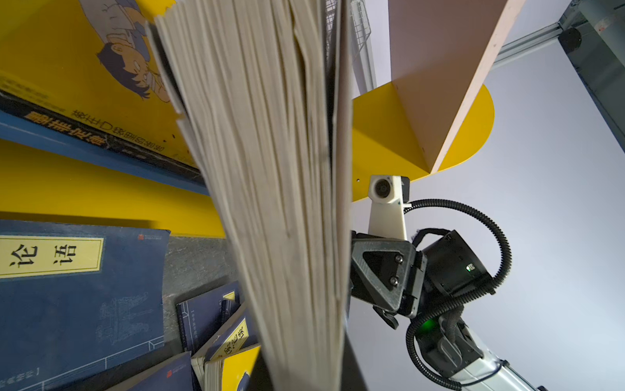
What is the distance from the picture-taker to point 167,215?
1.227 ft

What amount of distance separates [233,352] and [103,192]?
0.263m

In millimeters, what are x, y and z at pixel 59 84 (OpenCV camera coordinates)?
(-126, -52, 121)

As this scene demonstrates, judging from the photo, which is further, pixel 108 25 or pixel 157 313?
pixel 157 313

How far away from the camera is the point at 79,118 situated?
134 millimetres

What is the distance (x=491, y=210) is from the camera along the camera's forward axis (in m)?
0.789

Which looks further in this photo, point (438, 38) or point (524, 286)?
point (524, 286)

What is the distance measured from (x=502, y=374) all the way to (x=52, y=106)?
1.637ft

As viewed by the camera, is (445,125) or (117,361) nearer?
(117,361)

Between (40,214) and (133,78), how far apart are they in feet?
0.550

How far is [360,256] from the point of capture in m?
0.251

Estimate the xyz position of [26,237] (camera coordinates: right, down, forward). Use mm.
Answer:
(-236, 32, 203)

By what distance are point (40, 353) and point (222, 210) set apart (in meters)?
0.267

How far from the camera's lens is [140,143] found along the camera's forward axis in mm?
168

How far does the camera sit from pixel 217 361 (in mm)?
331

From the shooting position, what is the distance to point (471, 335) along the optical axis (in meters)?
0.336

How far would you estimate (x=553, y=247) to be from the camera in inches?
29.46

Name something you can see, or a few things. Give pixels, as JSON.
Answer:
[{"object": "fanned page block", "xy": [285, 198]}]
